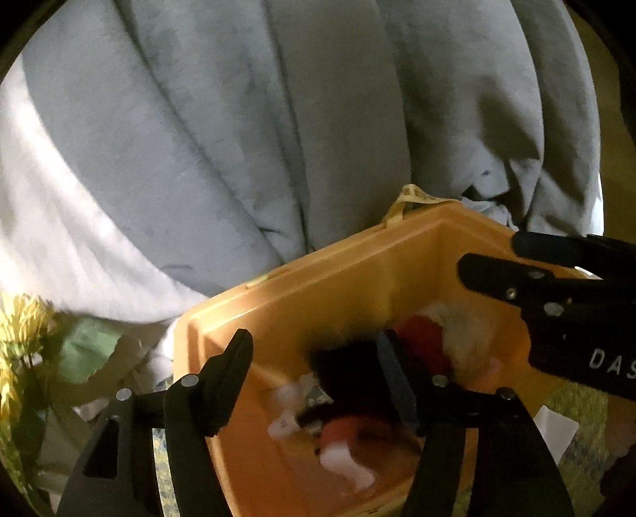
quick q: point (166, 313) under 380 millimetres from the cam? Yep.
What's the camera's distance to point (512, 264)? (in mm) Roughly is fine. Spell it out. Seventy-seven millimetres.
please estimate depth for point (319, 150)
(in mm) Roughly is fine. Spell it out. One hundred seventy-nine millimetres.
